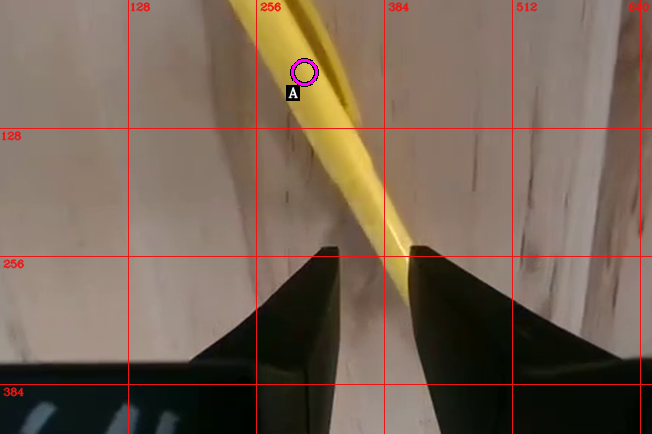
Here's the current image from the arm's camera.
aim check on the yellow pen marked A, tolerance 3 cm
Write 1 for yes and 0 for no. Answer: 0
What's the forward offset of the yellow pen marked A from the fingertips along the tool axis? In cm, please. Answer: 1.6 cm
